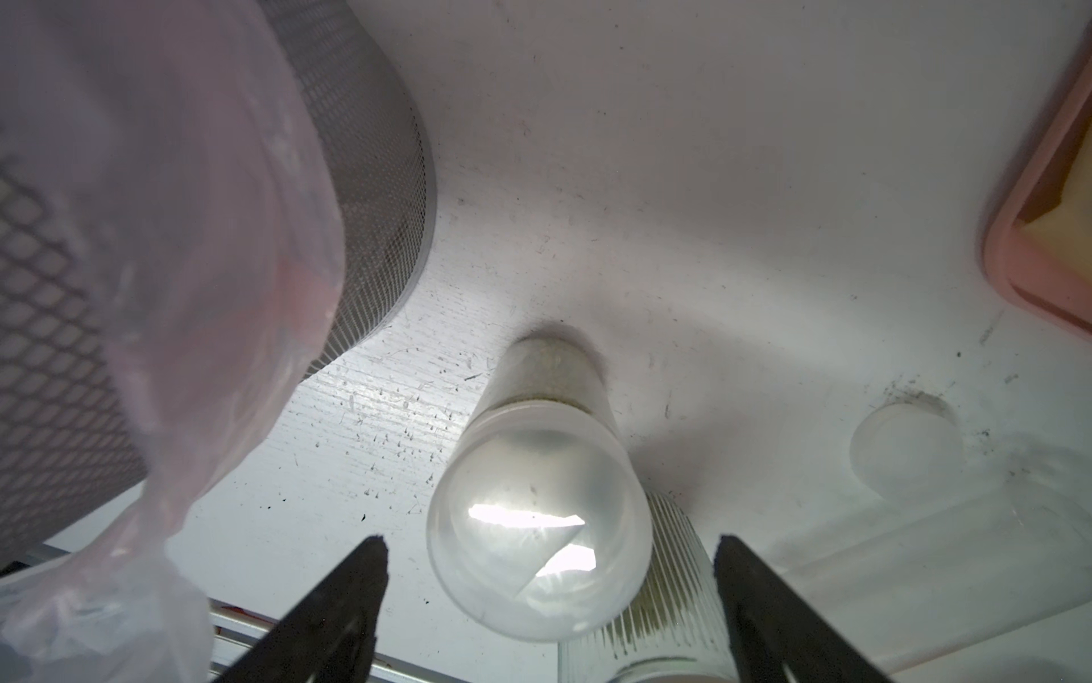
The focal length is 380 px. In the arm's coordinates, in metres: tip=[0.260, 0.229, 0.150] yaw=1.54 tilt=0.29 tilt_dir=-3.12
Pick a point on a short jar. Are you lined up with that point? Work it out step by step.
Short jar: pixel (538, 531)
Spot straight below the gripper: (550, 527)
Error right in the image ≈ -0.004 m
Error up in the image ≈ -0.001 m
Image right, in the arm's axes = (cos(yaw), sin(yaw)) = (cos(1.54), sin(1.54)) = (0.031, 1.000)
Image up, in the arm's axes = (-sin(yaw), cos(yaw)) = (-1.000, 0.031)
Move = error right × image right + error up × image up = -0.004 × (0.031, 1.000) + (-0.001) × (-1.000, 0.031) = (0.001, -0.004) m
Target = tip + move = (0.260, 0.229) + (0.001, -0.004) = (0.261, 0.225) m
Length of the move = √(0.001² + (-0.004)²) = 0.004 m
Lined up (within 0.02 m)? 0.004 < 0.02, so yes
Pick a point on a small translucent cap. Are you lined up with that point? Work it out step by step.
Small translucent cap: pixel (904, 449)
Spot straight below the gripper: (550, 527)
Error right in the image ≈ 0.218 m
Error up in the image ≈ -0.037 m (measured parallel to the ground, though from here the point appears above the landing spot)
Image right, in the arm's axes = (cos(yaw), sin(yaw)) = (cos(1.54), sin(1.54)) = (0.031, 1.000)
Image up, in the arm's axes = (-sin(yaw), cos(yaw)) = (-1.000, 0.031)
Move = error right × image right + error up × image up = 0.218 × (0.031, 1.000) + (-0.037) × (-1.000, 0.031) = (0.044, 0.217) m
Target = tip + move = (0.260, 0.229) + (0.044, 0.217) = (0.304, 0.446) m
Length of the move = √(0.044² + 0.217²) = 0.221 m
Lined up (within 0.02 m)? 0.221 ≥ 0.02, so no
